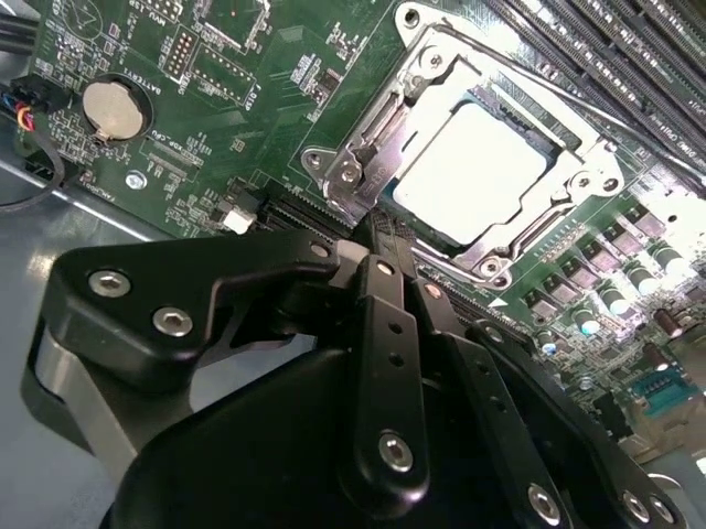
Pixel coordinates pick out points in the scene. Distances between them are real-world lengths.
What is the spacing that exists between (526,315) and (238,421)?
0.541ft

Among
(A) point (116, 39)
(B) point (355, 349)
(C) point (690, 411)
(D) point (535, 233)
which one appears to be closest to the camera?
(B) point (355, 349)

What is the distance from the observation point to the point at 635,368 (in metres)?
0.215

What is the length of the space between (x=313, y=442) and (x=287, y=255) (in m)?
0.047

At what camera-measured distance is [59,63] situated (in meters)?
0.144

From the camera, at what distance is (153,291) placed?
7.4cm

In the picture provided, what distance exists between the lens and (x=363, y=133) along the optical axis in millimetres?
148

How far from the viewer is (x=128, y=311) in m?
0.068

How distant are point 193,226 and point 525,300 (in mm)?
145

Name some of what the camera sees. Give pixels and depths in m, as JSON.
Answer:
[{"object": "coin battery", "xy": [117, 107], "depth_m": 0.146}, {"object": "cpu cover", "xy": [573, 150], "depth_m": 0.152}]

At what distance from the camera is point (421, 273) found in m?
0.186

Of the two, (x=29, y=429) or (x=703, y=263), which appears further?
(x=29, y=429)

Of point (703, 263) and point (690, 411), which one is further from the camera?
point (690, 411)

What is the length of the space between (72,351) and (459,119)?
123 mm

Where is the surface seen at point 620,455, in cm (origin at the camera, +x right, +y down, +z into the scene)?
(5.6, 4.0, 8.9)

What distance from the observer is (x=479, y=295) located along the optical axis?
193 millimetres

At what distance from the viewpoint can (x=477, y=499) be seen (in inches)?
2.71

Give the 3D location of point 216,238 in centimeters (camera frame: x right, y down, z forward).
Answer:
(-2.9, -0.5, 9.5)
